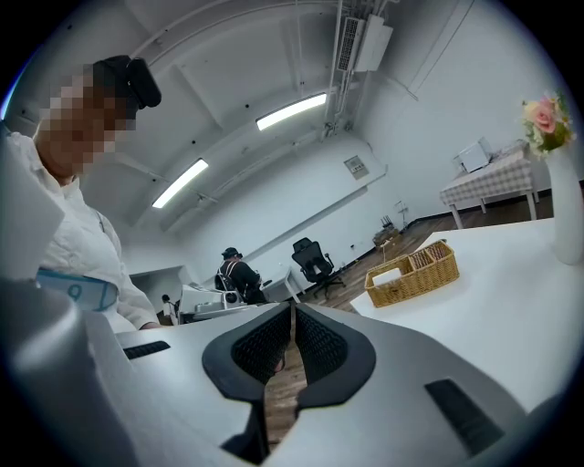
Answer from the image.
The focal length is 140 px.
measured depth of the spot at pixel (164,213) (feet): 8.6
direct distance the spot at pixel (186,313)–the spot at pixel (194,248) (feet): 12.7
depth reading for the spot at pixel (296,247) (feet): 7.6
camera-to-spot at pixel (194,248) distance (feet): 10.4
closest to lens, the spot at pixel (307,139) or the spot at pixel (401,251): spot at pixel (401,251)
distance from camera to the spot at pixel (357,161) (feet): 9.7
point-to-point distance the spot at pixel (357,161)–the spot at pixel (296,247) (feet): 8.5
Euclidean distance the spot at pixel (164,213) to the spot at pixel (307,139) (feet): 12.6
